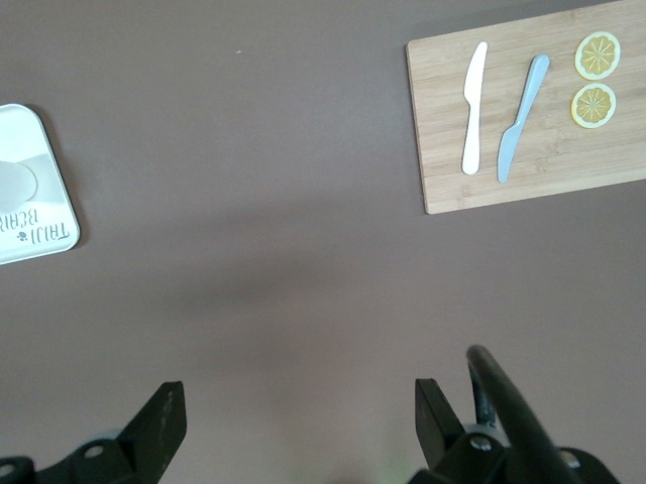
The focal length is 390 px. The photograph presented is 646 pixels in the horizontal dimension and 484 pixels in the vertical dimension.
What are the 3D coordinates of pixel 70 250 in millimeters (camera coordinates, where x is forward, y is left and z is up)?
(606, 400, -11)

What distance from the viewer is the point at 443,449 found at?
0.114 m

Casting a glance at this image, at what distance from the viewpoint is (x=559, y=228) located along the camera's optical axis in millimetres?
579

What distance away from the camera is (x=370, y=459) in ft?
2.203

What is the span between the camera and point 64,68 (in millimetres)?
550

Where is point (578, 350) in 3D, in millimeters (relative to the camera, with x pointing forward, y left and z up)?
(620, -406, -171)

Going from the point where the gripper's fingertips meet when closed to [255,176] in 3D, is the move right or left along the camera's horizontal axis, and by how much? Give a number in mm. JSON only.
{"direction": "left", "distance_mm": 92}

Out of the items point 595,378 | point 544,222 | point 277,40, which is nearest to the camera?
point 277,40

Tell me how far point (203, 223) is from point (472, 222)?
0.405m

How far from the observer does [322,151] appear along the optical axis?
56.5 centimetres

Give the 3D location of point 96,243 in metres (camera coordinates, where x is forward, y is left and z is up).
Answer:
(0.603, 0.356, 0.000)

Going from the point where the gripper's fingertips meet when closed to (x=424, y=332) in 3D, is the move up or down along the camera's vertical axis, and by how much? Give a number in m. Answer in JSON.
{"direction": "down", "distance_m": 0.081}

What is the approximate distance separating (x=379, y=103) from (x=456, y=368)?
1.417 feet

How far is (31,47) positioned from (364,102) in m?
0.475

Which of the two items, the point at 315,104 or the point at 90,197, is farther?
the point at 90,197

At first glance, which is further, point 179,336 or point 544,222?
point 179,336

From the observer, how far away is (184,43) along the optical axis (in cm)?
53.9

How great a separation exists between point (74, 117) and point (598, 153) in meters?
0.756

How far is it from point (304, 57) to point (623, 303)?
0.607 metres

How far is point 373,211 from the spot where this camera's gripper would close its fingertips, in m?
0.439

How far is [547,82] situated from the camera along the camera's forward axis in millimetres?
529

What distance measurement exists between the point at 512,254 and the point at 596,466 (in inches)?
21.44

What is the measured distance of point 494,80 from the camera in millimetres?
527

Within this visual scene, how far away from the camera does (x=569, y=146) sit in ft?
1.795

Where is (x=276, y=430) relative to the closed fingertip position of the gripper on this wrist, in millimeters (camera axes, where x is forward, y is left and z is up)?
(500, 74, -259)

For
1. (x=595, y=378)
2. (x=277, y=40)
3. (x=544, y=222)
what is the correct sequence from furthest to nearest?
(x=595, y=378)
(x=544, y=222)
(x=277, y=40)
